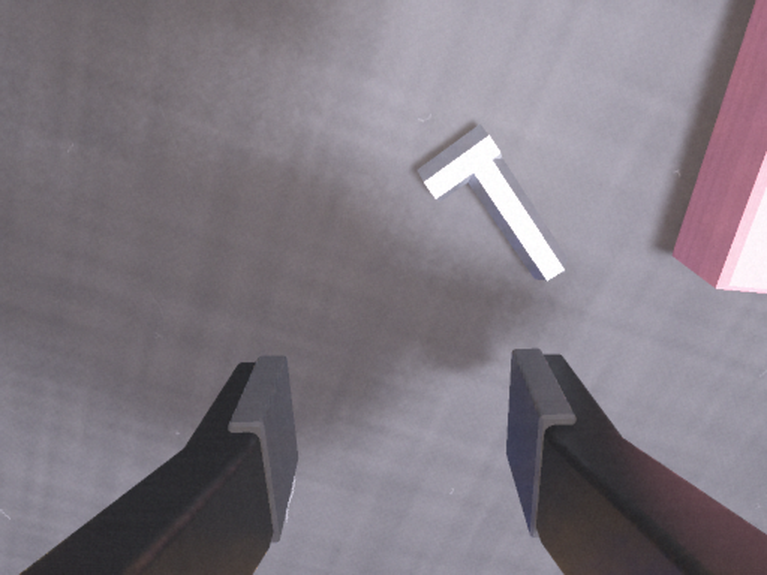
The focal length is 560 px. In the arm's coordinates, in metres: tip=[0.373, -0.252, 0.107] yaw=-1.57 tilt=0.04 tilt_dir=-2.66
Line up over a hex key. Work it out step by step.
Hex key: pixel (496, 198)
Spot straight below the gripper: (396, 336)
Offset right in the image ≈ 0.020 m
Offset up in the image ≈ 0.035 m
Image right, in the arm's axes = (cos(yaw), sin(yaw)) = (cos(-1.57), sin(-1.57)) = (0.001, -1.000)
Image up, in the arm's axes = (-sin(yaw), cos(yaw)) = (1.000, 0.001)
Move = offset right * image right + offset up * image up = 0.020 * (0.001, -1.000) + 0.035 * (1.000, 0.001) = (0.035, -0.020) m
New position = tip + move = (0.373, -0.252) + (0.035, -0.020) = (0.408, -0.272) m
Length of the move = sqrt(0.035^2 + (-0.020)^2) = 0.040 m
Lined up to begin with (within 0.02 m)? 0.040 >= 0.02, so no
